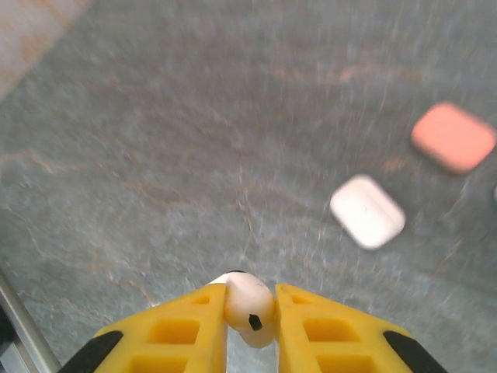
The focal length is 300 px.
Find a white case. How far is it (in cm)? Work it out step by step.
Location: (366, 212)
Edge pixels: (341, 186), (391, 239)
Size in pixels = √((391 − 341)² + (239 − 186)²) = 73 px
Physical size ≈ 6.0 cm
Distance = focal length × physical size ÷ size in pixels = 300 × 6.0 ÷ 73 = 24.7 cm
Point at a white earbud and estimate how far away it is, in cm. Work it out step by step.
Location: (250, 305)
Edge pixels: (232, 271), (267, 345)
Size in pixels = √((267 − 232)² + (345 − 271)²) = 82 px
Physical size ≈ 2.4 cm
Distance = focal length × physical size ÷ size in pixels = 300 × 2.4 ÷ 82 = 8.8 cm
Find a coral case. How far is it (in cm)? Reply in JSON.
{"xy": [452, 137], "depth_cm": 25.6}
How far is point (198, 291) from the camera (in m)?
0.083
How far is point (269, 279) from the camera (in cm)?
27.8
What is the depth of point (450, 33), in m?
0.308
